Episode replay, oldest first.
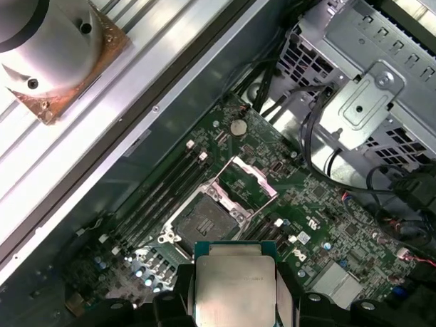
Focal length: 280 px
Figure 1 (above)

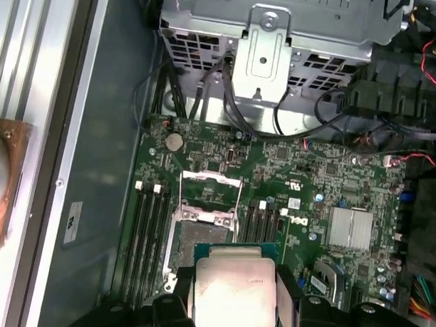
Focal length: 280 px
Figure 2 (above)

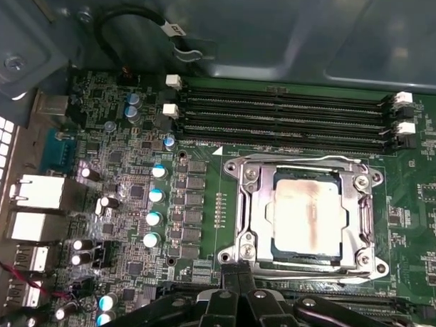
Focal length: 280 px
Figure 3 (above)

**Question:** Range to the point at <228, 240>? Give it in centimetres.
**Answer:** 17.1

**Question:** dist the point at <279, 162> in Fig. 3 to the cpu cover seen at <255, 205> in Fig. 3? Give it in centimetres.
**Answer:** 3.2

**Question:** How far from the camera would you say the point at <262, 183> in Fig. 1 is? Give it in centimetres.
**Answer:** 28.8

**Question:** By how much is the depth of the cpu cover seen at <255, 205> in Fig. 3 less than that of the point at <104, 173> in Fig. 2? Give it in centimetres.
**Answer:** 7.1

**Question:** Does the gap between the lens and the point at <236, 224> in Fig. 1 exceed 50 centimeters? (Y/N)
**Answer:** N

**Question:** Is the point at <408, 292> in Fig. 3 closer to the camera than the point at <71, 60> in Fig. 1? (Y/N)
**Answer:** Y

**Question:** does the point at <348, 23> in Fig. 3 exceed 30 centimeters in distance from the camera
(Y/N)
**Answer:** N

